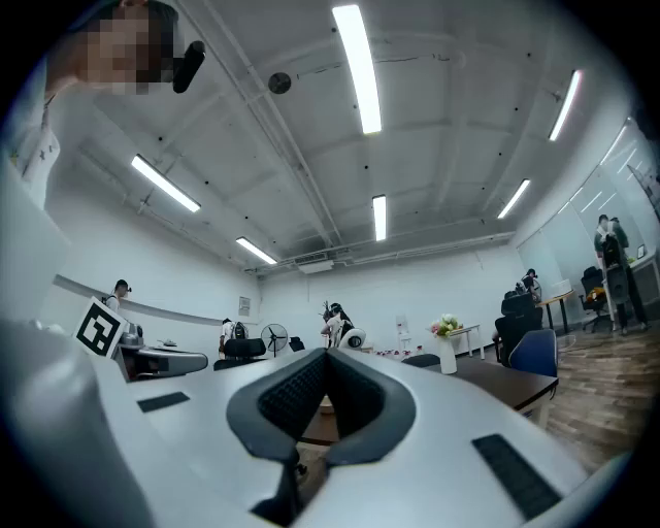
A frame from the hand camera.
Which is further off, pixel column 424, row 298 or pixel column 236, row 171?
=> Pixel column 424, row 298
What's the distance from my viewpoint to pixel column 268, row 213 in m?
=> Approx. 2.96 m
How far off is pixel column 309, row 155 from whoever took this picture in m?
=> Approx. 2.10 m
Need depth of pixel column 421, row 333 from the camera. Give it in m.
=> Approx. 3.10 m
